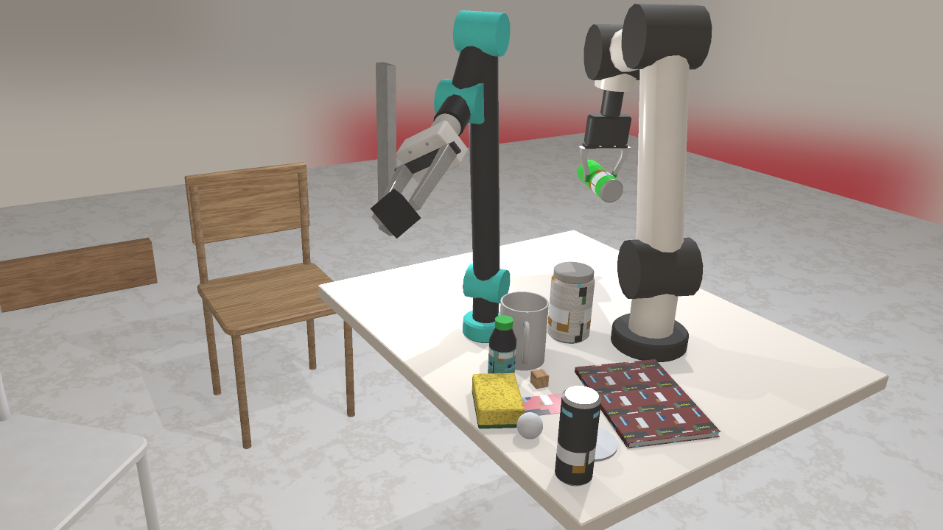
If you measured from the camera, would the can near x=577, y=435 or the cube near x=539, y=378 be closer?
The can
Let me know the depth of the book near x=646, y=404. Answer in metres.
About 1.2 meters
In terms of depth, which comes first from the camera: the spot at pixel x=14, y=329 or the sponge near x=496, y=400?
The sponge near x=496, y=400
